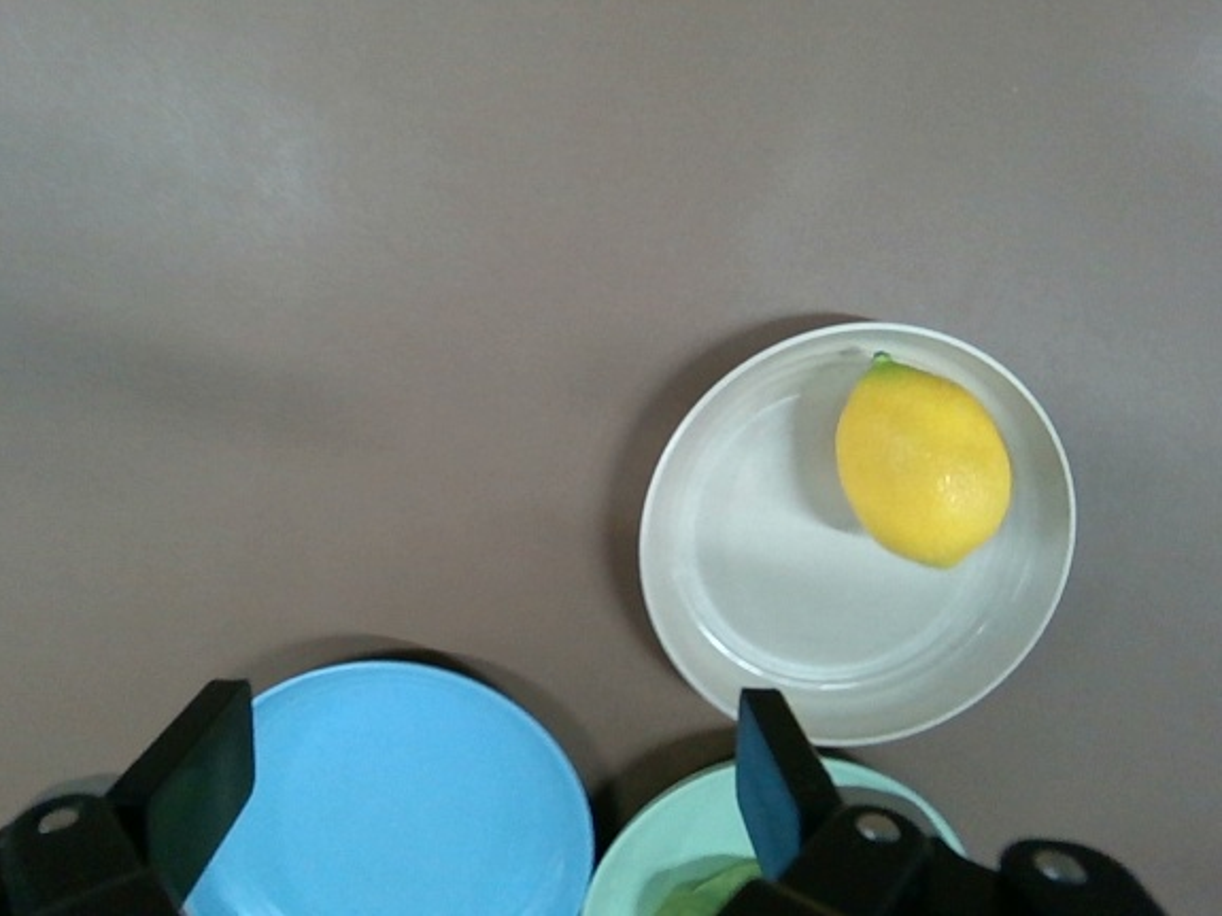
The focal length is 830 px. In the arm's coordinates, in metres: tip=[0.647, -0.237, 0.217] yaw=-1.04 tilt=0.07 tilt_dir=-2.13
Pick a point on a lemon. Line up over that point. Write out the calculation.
Lemon: pixel (921, 458)
Where the gripper would land: (511, 479)
Error right in the image ≈ 0.162 m
Error up in the image ≈ 0.019 m
Image right, in the arm's axes = (cos(yaw), sin(yaw)) = (cos(-1.04), sin(-1.04)) = (0.506, -0.862)
Image up, in the arm's axes = (-sin(yaw), cos(yaw)) = (0.862, 0.506)
Move = error right × image right + error up × image up = 0.162 × (0.506, -0.862) + 0.019 × (0.862, 0.506) = (0.098, -0.130) m
Goal = tip + move = (0.647, -0.237) + (0.098, -0.130) = (0.745, -0.367) m
Distance to move = √(0.098² + (-0.130)²) = 0.163 m
Lined up before moving (within 0.02 m)? 0.163 ≥ 0.02, so no
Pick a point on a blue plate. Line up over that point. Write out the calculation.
Blue plate: pixel (411, 793)
Where the gripper would land: (511, 479)
Error right in the image ≈ -0.053 m
Error up in the image ≈ -0.156 m
Image right, in the arm's axes = (cos(yaw), sin(yaw)) = (cos(-1.04), sin(-1.04)) = (0.506, -0.862)
Image up, in the arm's axes = (-sin(yaw), cos(yaw)) = (0.862, 0.506)
Move = error right × image right + error up × image up = -0.053 × (0.506, -0.862) + (-0.156) × (0.862, 0.506) = (-0.161, -0.033) m
Goal = tip + move = (0.647, -0.237) + (-0.161, -0.033) = (0.486, -0.270) m
Distance to move = √((-0.161)² + (-0.033)²) = 0.164 m
Lined up before moving (within 0.02 m)? 0.164 ≥ 0.02, so no
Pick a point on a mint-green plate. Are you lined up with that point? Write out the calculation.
Mint-green plate: pixel (685, 836)
Where the gripper would land: (511, 479)
Error right in the image ≈ 0.081 m
Error up in the image ≈ -0.181 m
Image right, in the arm's axes = (cos(yaw), sin(yaw)) = (cos(-1.04), sin(-1.04)) = (0.506, -0.862)
Image up, in the arm's axes = (-sin(yaw), cos(yaw)) = (0.862, 0.506)
Move = error right × image right + error up × image up = 0.081 × (0.506, -0.862) + (-0.181) × (0.862, 0.506) = (-0.115, -0.161) m
Goal = tip + move = (0.647, -0.237) + (-0.115, -0.161) = (0.532, -0.398) m
Distance to move = √((-0.115)² + (-0.161)²) = 0.198 m
Lined up (within 0.02 m)? 0.198 ≥ 0.02, so no
